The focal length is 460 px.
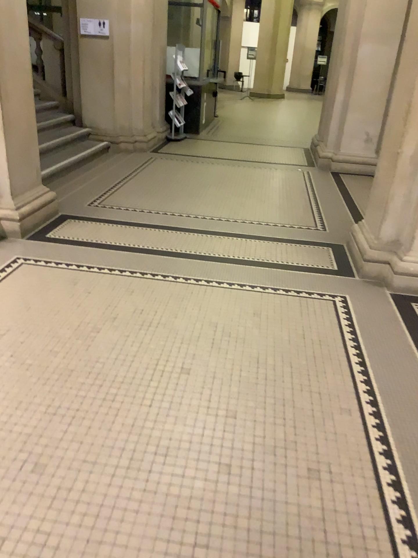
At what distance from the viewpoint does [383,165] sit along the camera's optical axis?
3.43 meters

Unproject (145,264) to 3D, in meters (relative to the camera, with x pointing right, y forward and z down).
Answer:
(-0.47, 3.51, -0.07)

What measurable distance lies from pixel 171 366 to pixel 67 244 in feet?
5.94

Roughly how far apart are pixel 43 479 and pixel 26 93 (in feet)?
9.83

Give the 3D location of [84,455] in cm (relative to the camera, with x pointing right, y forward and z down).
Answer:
(-49, 182, 72)

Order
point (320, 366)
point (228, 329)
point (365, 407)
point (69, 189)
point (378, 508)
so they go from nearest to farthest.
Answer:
point (378, 508), point (365, 407), point (320, 366), point (228, 329), point (69, 189)

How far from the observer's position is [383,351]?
264 centimetres

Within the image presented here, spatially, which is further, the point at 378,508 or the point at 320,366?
the point at 320,366

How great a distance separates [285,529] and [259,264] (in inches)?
89.9

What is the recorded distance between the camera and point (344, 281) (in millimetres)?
3451

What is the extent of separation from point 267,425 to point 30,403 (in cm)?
106

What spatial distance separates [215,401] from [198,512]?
59 cm

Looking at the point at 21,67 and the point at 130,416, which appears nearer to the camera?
the point at 130,416

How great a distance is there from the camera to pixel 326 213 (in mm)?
4891

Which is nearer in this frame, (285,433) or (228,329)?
(285,433)

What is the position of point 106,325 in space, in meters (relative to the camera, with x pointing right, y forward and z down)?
(-0.59, 2.69, 0.30)

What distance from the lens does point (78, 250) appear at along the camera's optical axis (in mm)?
3645

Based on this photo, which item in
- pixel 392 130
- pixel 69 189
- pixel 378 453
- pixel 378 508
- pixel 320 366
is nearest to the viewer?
pixel 378 508

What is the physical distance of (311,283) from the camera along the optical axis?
3375mm

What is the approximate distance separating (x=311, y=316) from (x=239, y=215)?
198cm

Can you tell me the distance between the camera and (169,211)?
4680 mm

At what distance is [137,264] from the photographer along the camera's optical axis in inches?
137

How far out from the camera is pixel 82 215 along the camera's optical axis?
4.39 meters
